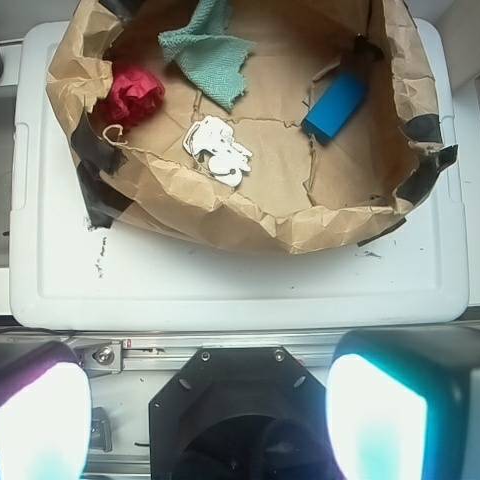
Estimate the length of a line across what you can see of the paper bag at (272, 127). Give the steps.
True span ~ 22.7 cm
Edge pixels: (62, 127), (438, 127)
Span in pixels = 438 - 62 = 376 px
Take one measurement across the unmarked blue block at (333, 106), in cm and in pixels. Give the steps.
True span ~ 2.9 cm
Edge pixels: (322, 97), (348, 118)
Span in pixels = sqrt((348 - 322)**2 + (118 - 97)**2) = 33 px
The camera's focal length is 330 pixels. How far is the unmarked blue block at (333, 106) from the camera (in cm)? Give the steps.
Distance from the camera = focal length * true span / span in pixels = 330 * 2.9 / 33 = 29.0 cm
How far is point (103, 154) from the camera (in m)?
0.190
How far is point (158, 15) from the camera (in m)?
0.282
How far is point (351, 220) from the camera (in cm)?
19.0
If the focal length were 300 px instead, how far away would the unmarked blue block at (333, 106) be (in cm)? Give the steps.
Distance from the camera = focal length * true span / span in pixels = 300 * 2.9 / 33 = 26.4 cm
